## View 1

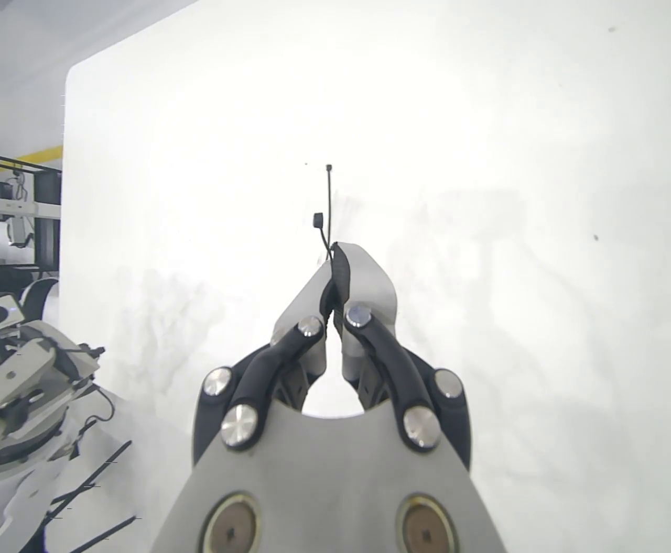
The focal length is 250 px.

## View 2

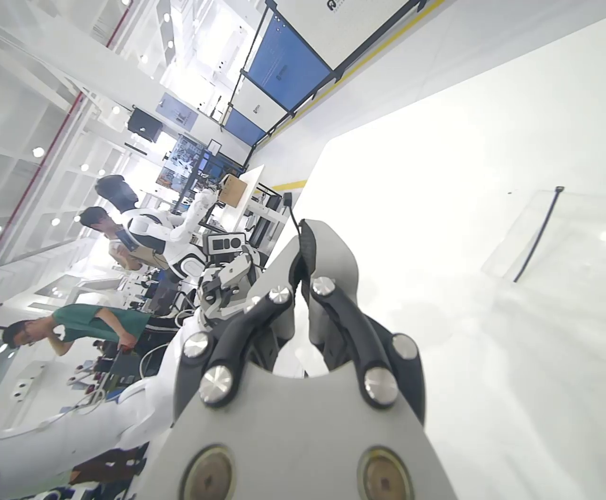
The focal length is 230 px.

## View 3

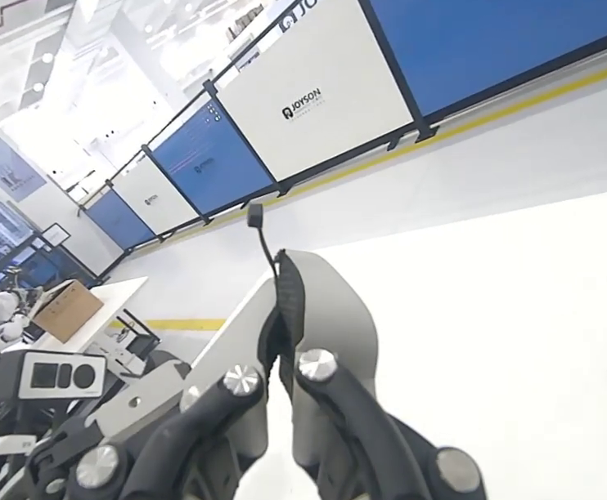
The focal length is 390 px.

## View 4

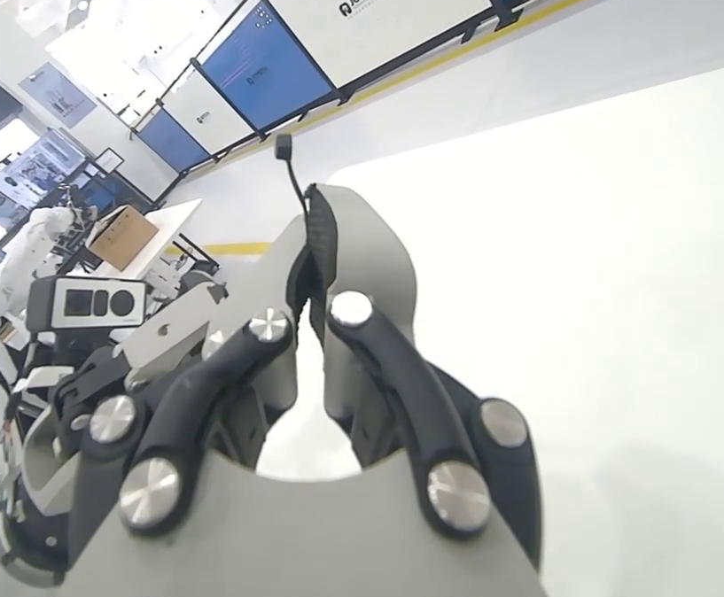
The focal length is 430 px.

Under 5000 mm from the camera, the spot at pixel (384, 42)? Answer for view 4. Yes.
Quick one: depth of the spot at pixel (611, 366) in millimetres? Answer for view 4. 277 mm.
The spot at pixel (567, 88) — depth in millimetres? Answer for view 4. 1481 mm.
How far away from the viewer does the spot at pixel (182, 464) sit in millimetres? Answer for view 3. 65 mm.
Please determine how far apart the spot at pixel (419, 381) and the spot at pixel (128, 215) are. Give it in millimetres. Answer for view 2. 2014 mm.
